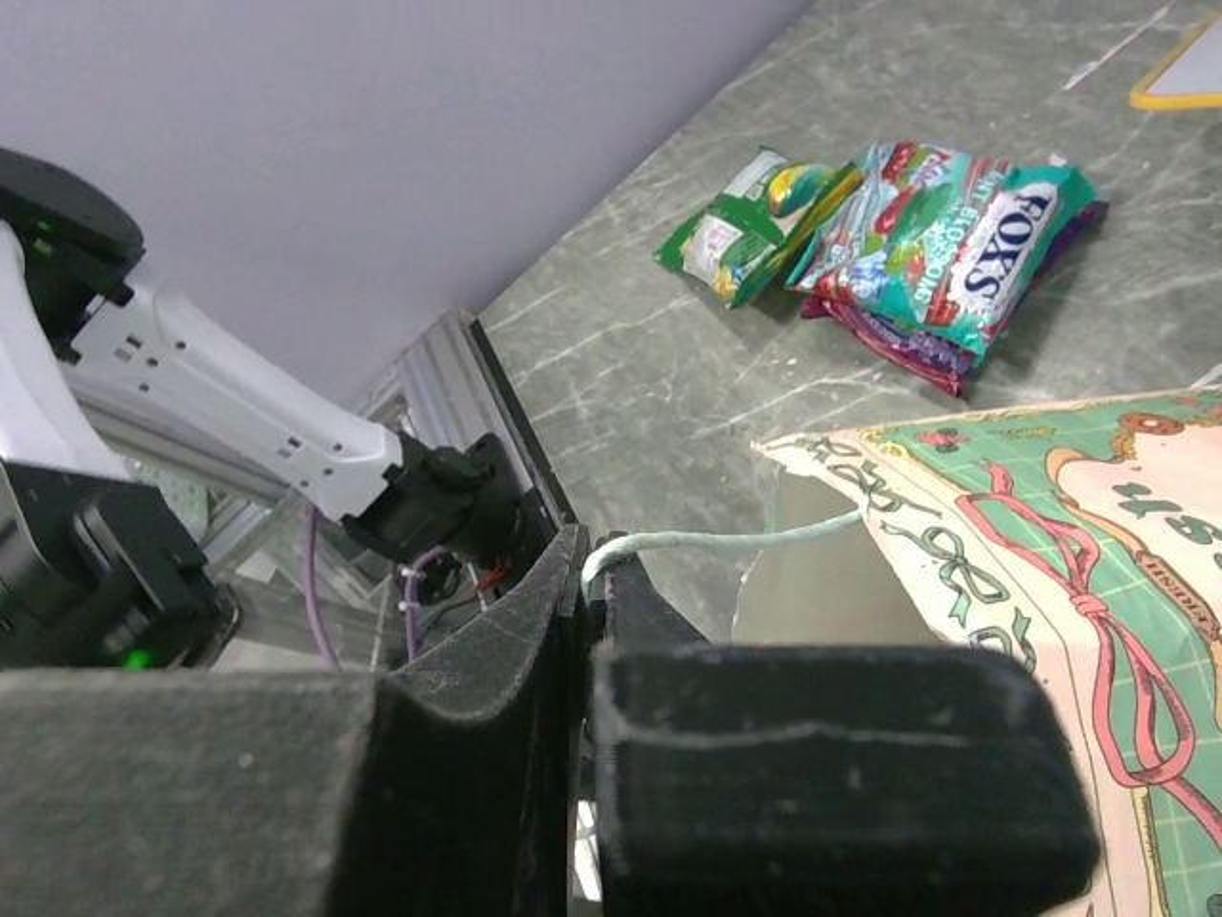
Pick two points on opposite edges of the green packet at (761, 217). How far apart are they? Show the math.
Physical span ≈ 12.0 cm
Endpoints: (699, 280), (815, 164)
Apparent span = √((815 − 699)² + (280 − 164)²) = 164 px
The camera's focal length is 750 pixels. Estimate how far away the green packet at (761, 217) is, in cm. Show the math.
Depth = focal length × physical span ÷ apparent span = 750 × 12.0 ÷ 164 = 54.9 cm
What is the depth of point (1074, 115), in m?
0.517
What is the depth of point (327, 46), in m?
0.597
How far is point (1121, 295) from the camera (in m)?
0.453
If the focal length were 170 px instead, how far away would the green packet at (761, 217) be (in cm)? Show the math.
Depth = focal length × physical span ÷ apparent span = 170 × 12.0 ÷ 164 = 12.4 cm
